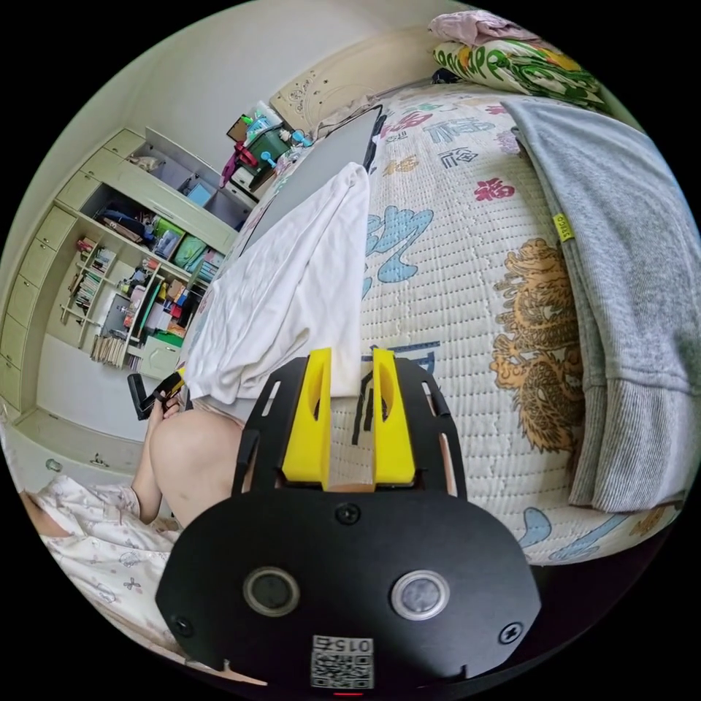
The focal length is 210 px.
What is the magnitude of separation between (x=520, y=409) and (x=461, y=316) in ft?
0.363

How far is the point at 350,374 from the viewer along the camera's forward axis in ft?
0.834

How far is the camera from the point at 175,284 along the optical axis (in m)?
2.377

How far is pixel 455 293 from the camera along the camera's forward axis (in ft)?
0.688

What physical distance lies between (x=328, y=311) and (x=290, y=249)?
0.649ft

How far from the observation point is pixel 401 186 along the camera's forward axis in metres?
0.320

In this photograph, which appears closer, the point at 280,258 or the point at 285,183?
the point at 280,258

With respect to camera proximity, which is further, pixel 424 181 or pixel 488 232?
pixel 424 181

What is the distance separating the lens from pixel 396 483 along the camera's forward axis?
5.9cm

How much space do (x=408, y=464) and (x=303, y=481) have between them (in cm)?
3.5

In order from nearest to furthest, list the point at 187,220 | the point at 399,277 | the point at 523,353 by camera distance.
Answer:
the point at 523,353 < the point at 399,277 < the point at 187,220

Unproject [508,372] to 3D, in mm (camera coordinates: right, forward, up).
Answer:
(144, 157, -14)

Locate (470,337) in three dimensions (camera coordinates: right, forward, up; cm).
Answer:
(12.0, 18.8, 2.0)

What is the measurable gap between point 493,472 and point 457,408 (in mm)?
70

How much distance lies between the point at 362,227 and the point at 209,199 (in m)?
4.103

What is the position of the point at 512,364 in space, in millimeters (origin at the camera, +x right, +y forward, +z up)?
(149, 157, -6)

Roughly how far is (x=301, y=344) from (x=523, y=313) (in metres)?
0.278

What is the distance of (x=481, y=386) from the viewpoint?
17.0 centimetres

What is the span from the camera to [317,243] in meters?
0.338

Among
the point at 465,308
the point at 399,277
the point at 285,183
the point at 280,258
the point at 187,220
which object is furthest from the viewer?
the point at 187,220

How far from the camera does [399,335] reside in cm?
23.9

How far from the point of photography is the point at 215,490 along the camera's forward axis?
27.4 cm
